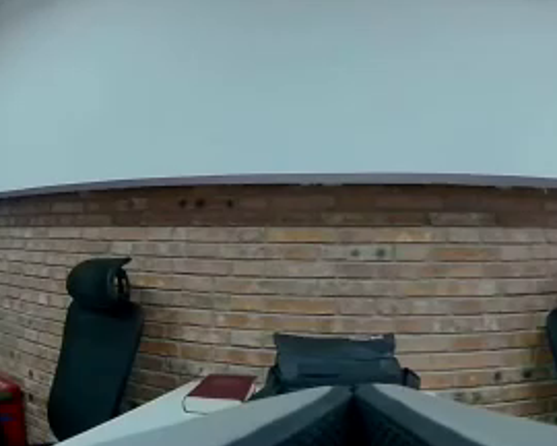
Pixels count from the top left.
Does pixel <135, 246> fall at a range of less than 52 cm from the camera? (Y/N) N
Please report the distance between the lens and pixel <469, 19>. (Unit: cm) about 89.6 cm
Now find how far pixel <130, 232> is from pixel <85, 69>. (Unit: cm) about 81.7 cm
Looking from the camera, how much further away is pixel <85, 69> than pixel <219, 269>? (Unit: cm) about 23.3 cm
